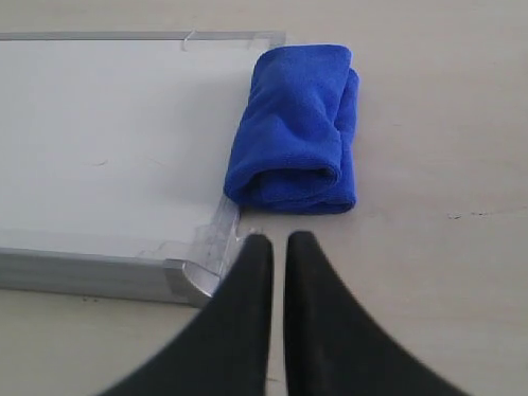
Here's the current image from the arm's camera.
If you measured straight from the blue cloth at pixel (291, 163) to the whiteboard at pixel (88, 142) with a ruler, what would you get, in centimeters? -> Roughly 18.5 cm in a straight line.
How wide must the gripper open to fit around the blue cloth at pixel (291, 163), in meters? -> I'd say 0.085 m.
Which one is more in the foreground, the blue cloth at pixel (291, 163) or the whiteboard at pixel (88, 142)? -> The closer one is the blue cloth.
